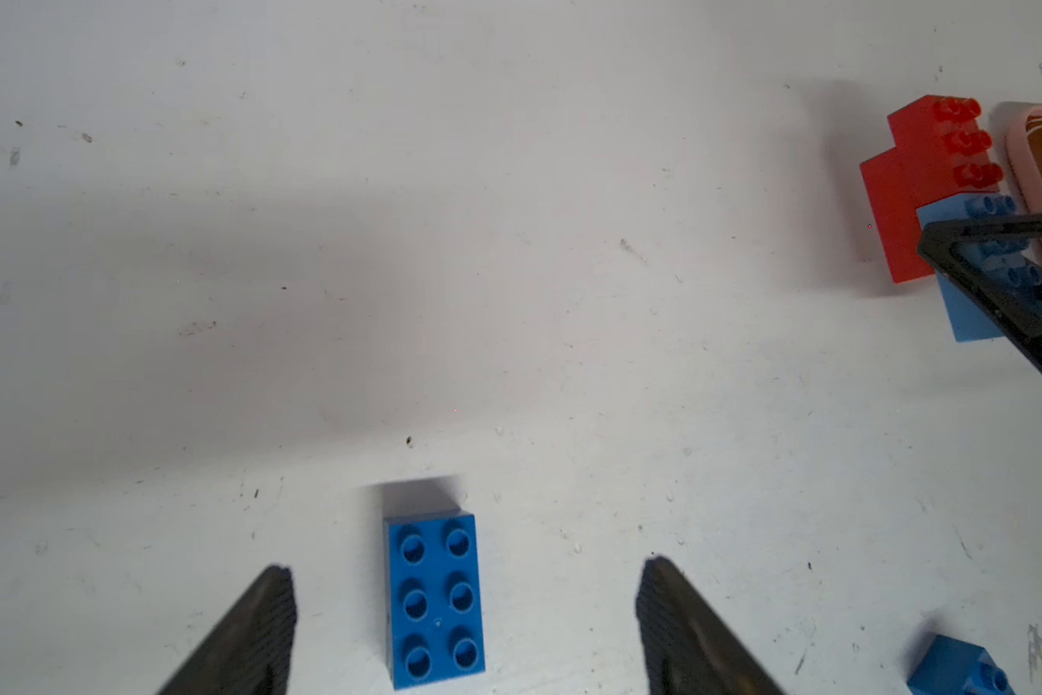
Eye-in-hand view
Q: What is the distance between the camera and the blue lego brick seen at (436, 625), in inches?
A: 7.0
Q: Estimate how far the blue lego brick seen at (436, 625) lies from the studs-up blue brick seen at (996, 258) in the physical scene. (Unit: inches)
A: 11.1
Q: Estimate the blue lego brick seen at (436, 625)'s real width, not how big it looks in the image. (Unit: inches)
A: 1.2
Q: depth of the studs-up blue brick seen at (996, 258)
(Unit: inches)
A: 9.2
